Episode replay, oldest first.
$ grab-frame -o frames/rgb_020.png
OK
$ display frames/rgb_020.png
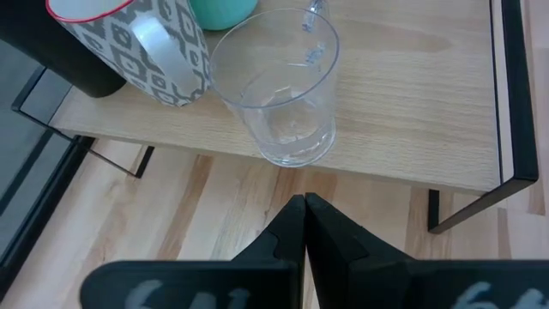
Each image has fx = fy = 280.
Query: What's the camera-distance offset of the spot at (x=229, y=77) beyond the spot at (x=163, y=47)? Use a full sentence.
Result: Seen from the camera, the spot at (x=229, y=77) lies further off than the spot at (x=163, y=47) by about 93 millimetres.
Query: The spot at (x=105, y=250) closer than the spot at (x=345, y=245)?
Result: No
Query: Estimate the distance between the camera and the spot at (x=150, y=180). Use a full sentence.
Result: In this image, the depth of the spot at (x=150, y=180) is roughly 409 millimetres.
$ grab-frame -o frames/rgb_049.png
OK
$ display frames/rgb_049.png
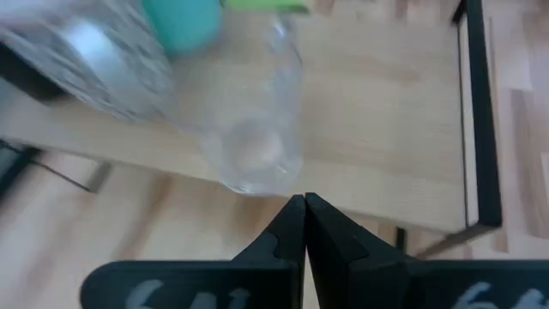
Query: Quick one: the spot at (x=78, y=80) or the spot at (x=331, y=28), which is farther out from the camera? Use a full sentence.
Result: Between the spot at (x=78, y=80) and the spot at (x=331, y=28), the one that lies farther from the camera is the spot at (x=331, y=28).
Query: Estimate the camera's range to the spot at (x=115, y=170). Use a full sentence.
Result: The depth of the spot at (x=115, y=170) is 394 millimetres.
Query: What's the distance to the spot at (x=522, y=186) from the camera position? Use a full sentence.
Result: The depth at the spot at (x=522, y=186) is 325 millimetres.
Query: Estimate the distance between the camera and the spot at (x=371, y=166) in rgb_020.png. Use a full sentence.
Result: From the lens, the spot at (x=371, y=166) in rgb_020.png is about 204 millimetres away.
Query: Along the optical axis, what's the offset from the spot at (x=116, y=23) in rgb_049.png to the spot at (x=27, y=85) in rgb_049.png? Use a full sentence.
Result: The extra depth of the spot at (x=27, y=85) in rgb_049.png over the spot at (x=116, y=23) in rgb_049.png is 75 millimetres.
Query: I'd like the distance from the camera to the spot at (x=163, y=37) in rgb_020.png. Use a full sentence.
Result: The spot at (x=163, y=37) in rgb_020.png lies at roughly 169 millimetres from the camera.
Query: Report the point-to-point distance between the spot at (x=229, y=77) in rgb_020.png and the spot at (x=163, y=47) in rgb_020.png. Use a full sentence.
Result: The distance separating the spot at (x=229, y=77) in rgb_020.png and the spot at (x=163, y=47) in rgb_020.png is roughly 97 millimetres.
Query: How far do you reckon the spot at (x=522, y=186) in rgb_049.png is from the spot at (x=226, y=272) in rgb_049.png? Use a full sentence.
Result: As the crow flies, the spot at (x=522, y=186) in rgb_049.png to the spot at (x=226, y=272) in rgb_049.png is 416 millimetres.
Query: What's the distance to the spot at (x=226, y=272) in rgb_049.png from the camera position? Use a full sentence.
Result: The range from the camera to the spot at (x=226, y=272) in rgb_049.png is 35 millimetres.
